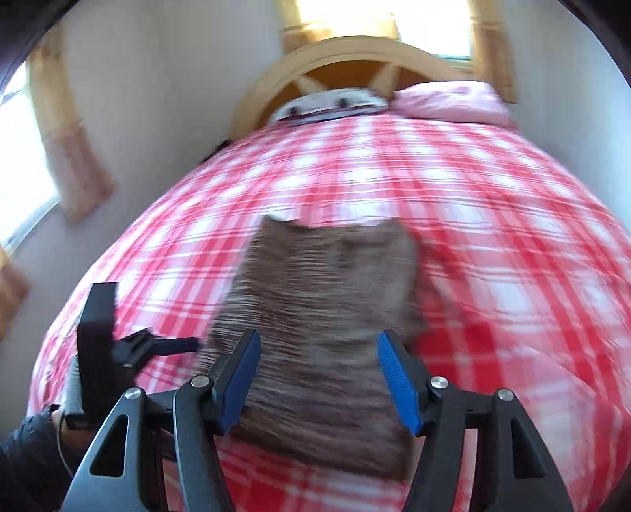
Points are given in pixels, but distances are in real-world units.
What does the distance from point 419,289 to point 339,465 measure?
0.180m

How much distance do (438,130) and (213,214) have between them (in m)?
0.794

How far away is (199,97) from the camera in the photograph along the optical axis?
1.409 meters

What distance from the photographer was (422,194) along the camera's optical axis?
1.226ft

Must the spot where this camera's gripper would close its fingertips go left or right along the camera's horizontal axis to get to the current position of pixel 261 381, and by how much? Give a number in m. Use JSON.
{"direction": "left", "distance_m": 0.047}

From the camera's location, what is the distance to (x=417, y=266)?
0.239m

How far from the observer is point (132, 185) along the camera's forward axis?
1241mm

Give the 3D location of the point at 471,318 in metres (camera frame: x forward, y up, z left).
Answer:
(0.192, -0.045, -0.142)

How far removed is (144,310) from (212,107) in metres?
1.874

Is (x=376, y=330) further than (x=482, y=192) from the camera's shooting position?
No

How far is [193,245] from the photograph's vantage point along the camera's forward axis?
0.410 metres

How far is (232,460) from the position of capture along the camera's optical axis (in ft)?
0.462

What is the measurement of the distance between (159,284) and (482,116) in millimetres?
1308

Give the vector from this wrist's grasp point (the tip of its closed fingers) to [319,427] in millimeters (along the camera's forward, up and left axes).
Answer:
(20, -77, 1)

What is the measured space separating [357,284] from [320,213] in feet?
0.610

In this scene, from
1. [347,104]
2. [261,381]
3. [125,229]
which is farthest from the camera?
[125,229]

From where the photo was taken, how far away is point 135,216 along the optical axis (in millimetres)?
1303

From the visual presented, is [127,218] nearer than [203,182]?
No

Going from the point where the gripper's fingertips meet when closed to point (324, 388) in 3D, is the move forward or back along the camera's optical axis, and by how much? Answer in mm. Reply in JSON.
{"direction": "forward", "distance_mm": 40}

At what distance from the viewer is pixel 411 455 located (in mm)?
118

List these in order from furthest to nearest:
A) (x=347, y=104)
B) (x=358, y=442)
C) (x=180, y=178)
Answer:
(x=180, y=178), (x=347, y=104), (x=358, y=442)

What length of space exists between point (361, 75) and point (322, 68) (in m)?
0.259

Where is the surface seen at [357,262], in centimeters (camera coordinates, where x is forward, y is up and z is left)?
(26.7, 0.9, -4.3)

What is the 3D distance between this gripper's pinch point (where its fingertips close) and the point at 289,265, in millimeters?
153

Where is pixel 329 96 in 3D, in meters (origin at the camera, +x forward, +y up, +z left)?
(1.058, 0.937, -0.059)

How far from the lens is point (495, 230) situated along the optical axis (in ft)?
0.905

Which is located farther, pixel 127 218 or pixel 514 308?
pixel 127 218
